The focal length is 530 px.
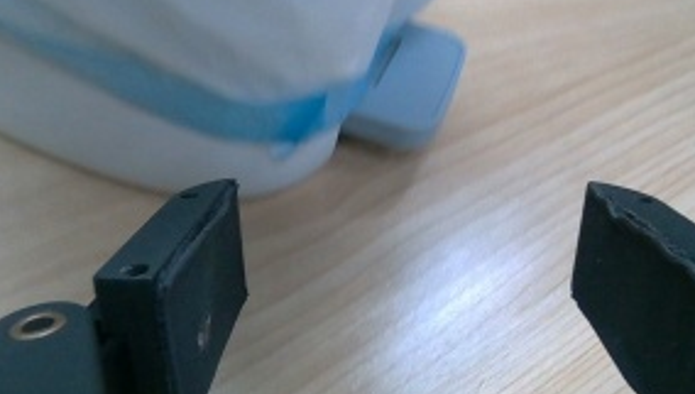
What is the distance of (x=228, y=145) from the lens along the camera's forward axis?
0.551 feet

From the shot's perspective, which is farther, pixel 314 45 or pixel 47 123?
pixel 47 123

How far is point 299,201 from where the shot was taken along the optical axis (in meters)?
0.20

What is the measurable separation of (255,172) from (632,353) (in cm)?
13.1

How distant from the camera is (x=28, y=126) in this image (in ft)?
0.61

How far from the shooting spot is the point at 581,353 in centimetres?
17.4

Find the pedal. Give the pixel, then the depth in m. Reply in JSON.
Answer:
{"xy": [409, 84], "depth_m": 0.205}

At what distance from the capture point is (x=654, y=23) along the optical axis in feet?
1.09

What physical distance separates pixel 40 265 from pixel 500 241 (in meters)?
0.16

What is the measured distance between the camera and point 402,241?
0.641ft

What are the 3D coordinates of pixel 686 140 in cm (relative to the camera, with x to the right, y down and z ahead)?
(17.0, -2.8, 25.7)

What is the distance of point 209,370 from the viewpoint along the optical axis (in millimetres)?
86

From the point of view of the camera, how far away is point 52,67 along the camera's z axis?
155 mm

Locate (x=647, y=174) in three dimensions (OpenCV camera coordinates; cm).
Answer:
(13.8, -1.0, 23.7)

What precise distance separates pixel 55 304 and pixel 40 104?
0.400 ft

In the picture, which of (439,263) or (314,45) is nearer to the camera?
(314,45)

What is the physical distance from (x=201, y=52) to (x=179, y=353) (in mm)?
72

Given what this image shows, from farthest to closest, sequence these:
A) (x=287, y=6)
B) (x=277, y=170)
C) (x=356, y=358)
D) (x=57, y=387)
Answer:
1. (x=277, y=170)
2. (x=356, y=358)
3. (x=287, y=6)
4. (x=57, y=387)
